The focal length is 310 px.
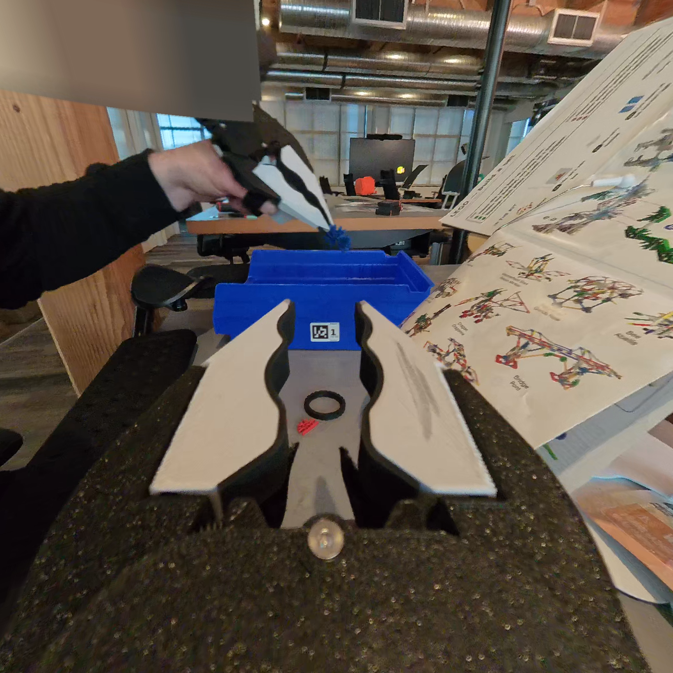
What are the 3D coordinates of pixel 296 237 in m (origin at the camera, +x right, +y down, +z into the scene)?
(-0.108, -0.265, 0.835)

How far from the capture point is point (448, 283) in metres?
0.270

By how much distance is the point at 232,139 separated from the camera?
1.047 feet

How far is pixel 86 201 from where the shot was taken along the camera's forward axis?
34.9cm

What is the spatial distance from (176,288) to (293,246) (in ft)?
1.446

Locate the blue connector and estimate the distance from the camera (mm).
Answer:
[336,237], 380 mm

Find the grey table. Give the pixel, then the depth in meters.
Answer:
(318, 372), 0.405 meters

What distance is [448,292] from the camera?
254 mm

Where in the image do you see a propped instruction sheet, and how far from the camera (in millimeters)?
[561,287], 193 millimeters

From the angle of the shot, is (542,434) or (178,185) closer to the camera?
(542,434)

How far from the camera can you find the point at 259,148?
33.3cm

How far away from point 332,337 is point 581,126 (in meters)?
0.351

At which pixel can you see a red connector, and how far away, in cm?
[307, 426], 31.2 cm

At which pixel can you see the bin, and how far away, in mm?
[318,287], 401 mm

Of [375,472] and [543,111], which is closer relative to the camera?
[375,472]

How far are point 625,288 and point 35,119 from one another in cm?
83.3

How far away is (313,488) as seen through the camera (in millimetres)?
254

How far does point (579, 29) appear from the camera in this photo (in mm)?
4208

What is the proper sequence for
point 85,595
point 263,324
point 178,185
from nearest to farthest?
point 85,595 < point 263,324 < point 178,185

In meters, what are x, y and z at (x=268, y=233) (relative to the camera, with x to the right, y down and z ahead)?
(-0.176, -0.264, 0.805)

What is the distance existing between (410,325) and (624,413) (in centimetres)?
13.3

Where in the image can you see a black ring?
[324, 405]

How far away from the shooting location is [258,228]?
76.3cm
